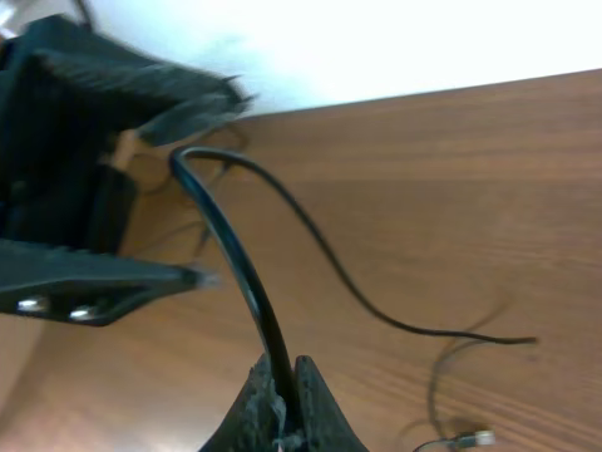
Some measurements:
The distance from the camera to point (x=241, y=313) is 606 millimetres.
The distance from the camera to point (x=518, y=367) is 388 millimetres.
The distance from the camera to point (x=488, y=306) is 427 millimetres.
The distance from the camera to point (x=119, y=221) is 186 millimetres.
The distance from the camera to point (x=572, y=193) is 432 millimetres.
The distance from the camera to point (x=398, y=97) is 630 millimetres.
